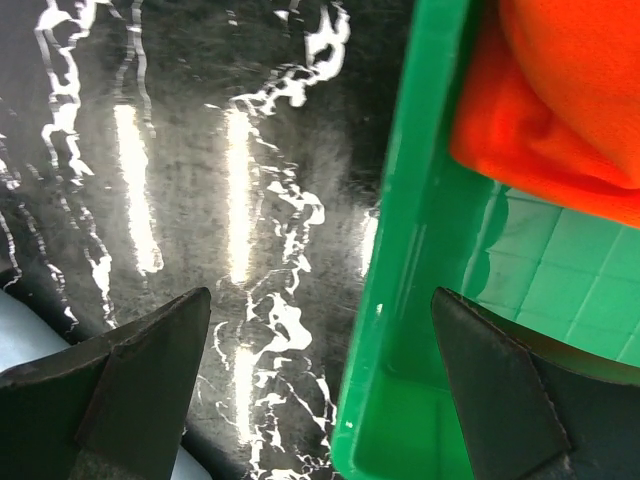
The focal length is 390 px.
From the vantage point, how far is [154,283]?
0.241m

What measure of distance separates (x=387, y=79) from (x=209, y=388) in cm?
22.7

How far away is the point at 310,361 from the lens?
9.36 inches

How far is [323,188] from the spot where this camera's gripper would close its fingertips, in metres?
0.061

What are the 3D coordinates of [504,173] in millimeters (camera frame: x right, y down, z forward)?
(69, -27, 148)

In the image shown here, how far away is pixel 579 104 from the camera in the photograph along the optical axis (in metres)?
0.115

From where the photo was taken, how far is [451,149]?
0.162m

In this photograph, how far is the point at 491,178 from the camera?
0.550 ft

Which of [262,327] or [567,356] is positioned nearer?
[567,356]

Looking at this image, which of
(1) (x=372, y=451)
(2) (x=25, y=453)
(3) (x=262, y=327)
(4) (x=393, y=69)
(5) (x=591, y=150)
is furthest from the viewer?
(3) (x=262, y=327)

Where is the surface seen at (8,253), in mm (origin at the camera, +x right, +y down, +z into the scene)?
(-213, 6, 261)

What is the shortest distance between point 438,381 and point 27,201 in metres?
0.267

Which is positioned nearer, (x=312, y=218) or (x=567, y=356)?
(x=567, y=356)

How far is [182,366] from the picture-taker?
121mm

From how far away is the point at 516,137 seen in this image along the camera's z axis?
0.465 feet

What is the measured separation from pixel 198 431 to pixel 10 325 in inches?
5.90

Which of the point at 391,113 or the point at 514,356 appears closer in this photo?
the point at 514,356

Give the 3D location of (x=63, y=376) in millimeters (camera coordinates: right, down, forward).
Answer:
(-46, 23, 68)

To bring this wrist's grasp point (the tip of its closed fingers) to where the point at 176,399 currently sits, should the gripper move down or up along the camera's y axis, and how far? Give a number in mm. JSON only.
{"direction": "down", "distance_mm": 27}

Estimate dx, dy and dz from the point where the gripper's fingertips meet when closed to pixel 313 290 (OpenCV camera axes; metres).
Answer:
(-0.004, 0.006, 0.066)

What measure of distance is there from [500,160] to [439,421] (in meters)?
0.139

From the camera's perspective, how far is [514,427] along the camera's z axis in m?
0.087

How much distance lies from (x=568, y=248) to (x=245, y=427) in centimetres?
23.6

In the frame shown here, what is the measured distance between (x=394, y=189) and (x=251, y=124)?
88mm

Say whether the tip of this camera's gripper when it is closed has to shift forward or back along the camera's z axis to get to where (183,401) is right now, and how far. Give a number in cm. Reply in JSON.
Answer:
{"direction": "back", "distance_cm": 2.7}

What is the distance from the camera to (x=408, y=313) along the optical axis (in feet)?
0.676

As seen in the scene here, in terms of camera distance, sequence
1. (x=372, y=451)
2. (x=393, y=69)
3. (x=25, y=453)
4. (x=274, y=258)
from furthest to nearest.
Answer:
1. (x=274, y=258)
2. (x=372, y=451)
3. (x=393, y=69)
4. (x=25, y=453)
